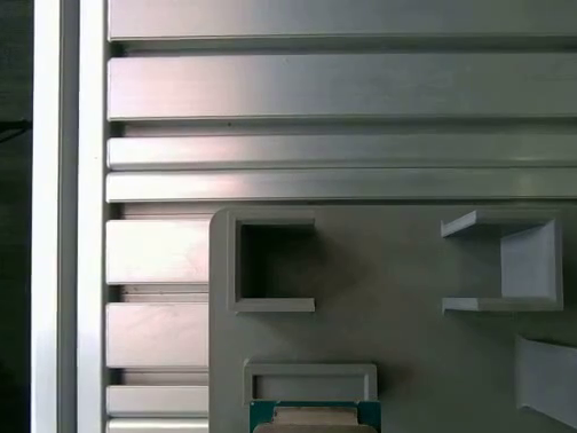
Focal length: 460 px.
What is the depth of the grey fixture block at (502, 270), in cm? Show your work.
Physical size ≈ 3.8 cm
Edge pixels: (502, 210), (502, 311)
Size in the image = 311 − 210 = 101 px
Distance from the camera = focal length × physical size / size in the image = 460 × 3.8 / 101 = 17.3 cm
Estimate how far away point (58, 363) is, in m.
0.218
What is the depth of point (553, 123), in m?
0.217
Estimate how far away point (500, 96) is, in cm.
21.7
